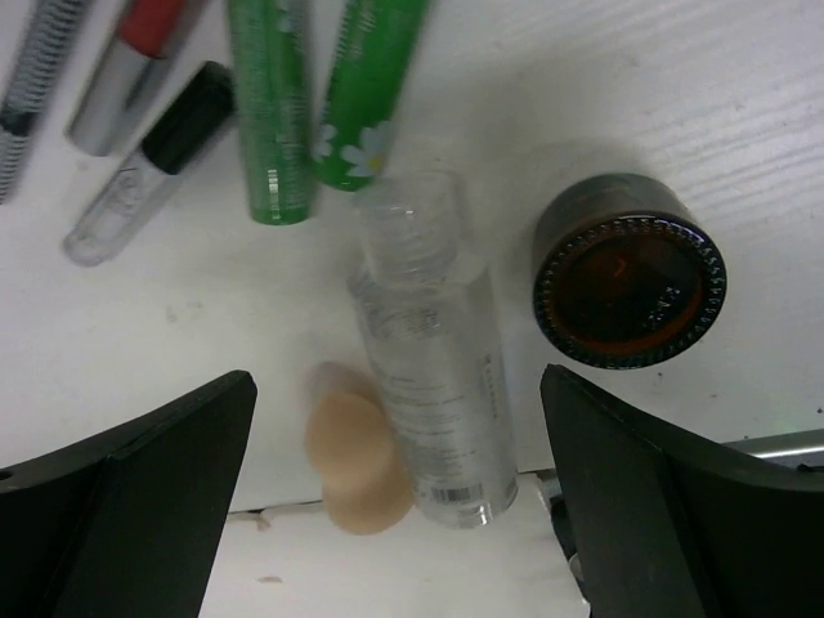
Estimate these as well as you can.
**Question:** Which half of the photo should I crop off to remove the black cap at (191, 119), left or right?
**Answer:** left

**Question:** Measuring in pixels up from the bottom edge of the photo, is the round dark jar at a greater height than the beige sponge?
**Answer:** yes

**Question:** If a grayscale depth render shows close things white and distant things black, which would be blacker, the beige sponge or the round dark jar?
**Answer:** the beige sponge

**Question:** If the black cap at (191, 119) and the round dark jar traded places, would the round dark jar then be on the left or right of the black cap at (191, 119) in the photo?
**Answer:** left

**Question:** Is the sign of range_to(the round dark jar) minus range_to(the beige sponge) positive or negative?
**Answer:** negative

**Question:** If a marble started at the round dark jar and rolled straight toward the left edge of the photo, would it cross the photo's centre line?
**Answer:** yes

